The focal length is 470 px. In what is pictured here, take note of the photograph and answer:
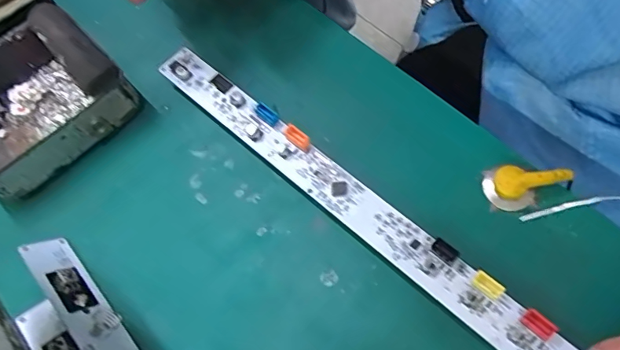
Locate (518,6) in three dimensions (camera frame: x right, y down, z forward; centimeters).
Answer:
(13.4, -10.8, 29.1)

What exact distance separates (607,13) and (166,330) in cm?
28.3

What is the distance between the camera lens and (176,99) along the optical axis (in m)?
0.287

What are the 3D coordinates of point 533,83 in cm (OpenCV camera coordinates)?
(17.3, -7.0, 34.7)

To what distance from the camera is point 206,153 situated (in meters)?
0.266

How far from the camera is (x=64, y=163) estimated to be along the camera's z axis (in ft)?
0.887

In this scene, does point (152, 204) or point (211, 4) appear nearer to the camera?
point (152, 204)

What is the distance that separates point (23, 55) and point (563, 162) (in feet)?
1.217

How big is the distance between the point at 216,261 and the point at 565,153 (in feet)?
0.896

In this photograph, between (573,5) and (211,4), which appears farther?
(211,4)

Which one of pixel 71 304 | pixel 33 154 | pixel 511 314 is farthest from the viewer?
pixel 33 154

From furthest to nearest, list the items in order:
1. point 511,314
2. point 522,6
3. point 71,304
point 522,6
point 71,304
point 511,314

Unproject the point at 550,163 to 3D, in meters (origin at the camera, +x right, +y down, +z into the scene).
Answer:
(0.187, -0.009, 0.346)

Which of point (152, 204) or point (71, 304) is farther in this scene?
point (152, 204)

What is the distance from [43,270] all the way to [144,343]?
6.4 centimetres

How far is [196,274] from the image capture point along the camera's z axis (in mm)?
234

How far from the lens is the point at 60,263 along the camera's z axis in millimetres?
242

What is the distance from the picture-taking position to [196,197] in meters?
0.254

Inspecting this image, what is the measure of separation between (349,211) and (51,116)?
0.182 m

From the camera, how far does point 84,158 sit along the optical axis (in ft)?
0.903

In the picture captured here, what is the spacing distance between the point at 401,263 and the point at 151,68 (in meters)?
0.227

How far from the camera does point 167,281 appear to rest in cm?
23.3

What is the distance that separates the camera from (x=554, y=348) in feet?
0.596
